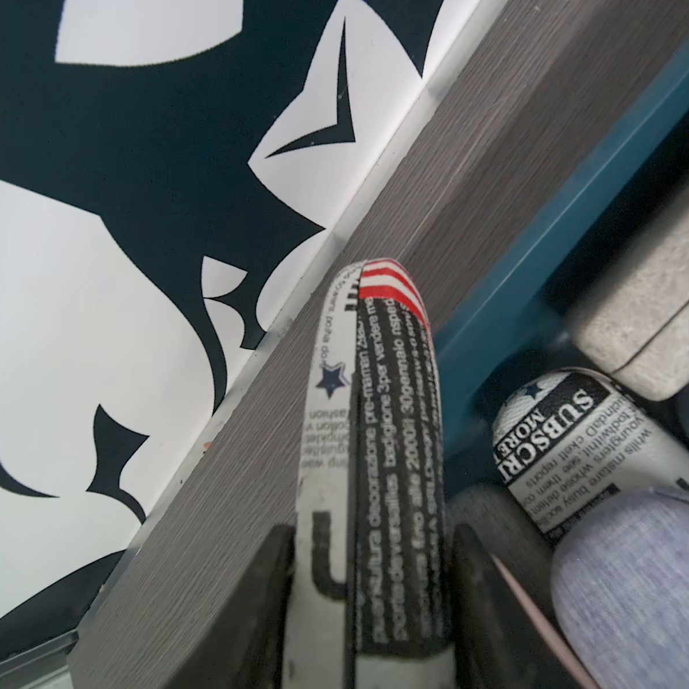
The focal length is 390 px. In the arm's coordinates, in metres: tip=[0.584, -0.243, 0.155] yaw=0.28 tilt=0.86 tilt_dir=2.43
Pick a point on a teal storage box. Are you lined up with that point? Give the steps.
Teal storage box: pixel (549, 239)
Where the gripper would land if lowered vertically: (365, 549)
Error right in the image ≈ 0.043 m
Error up in the image ≈ 0.089 m
Image right, in the arm's axes = (cos(yaw), sin(yaw)) = (cos(0.28), sin(0.28)) = (0.961, 0.276)
Image up, in the arm's axes = (-sin(yaw), cos(yaw)) = (-0.276, 0.961)
Move = error right × image right + error up × image up = 0.043 × (0.961, 0.276) + 0.089 × (-0.276, 0.961) = (0.017, 0.097) m
Target = tip + move = (0.584, -0.243) + (0.017, 0.097) = (0.601, -0.146) m
Distance to move = √(0.017² + 0.097²) = 0.098 m
Lined up (within 0.02 m)? 0.098 ≥ 0.02, so no
